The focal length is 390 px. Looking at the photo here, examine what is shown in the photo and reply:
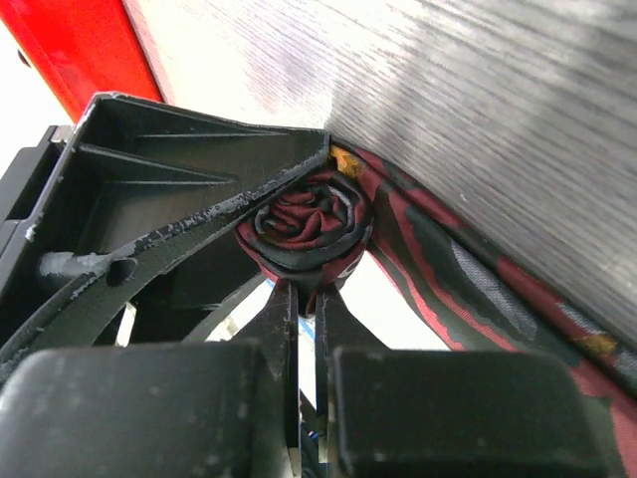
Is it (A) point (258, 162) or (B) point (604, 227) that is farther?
(A) point (258, 162)

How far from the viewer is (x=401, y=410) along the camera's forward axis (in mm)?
33

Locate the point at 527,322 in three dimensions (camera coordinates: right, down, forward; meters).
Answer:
(0.051, 0.021, 0.096)

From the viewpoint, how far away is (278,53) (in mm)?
141

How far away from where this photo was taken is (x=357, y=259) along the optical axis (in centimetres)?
12.9

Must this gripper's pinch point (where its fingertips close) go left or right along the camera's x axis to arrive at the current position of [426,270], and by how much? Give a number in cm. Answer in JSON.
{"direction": "right", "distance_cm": 3.6}

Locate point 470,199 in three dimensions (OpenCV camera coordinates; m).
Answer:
(0.039, -0.010, 0.102)

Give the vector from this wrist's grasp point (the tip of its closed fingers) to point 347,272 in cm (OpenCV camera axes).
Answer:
(1.2, -0.6, -1.6)

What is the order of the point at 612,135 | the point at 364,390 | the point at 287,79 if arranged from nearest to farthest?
the point at 364,390, the point at 612,135, the point at 287,79

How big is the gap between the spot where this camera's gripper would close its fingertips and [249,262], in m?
0.031

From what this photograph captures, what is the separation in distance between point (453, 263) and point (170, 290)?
4.43 inches

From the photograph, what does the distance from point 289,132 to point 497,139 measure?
75 mm

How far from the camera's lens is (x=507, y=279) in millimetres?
99

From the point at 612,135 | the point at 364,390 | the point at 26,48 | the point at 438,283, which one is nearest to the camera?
the point at 364,390

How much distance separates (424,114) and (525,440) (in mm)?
84

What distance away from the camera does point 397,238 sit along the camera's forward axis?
12.5 cm

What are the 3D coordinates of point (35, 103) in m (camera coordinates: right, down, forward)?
(-0.475, -0.226, 0.643)

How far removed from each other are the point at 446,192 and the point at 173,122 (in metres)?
0.096

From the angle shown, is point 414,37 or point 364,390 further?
point 414,37

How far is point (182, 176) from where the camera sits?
0.128 meters

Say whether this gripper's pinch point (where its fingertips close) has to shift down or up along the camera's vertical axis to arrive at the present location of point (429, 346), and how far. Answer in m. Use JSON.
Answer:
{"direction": "down", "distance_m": 0.029}

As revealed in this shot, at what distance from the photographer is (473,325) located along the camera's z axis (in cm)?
11.4

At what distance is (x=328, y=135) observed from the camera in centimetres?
14.0

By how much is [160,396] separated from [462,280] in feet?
0.306

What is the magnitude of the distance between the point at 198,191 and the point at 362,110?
5.9 cm

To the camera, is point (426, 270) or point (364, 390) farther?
point (426, 270)

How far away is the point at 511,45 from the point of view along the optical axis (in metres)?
0.071
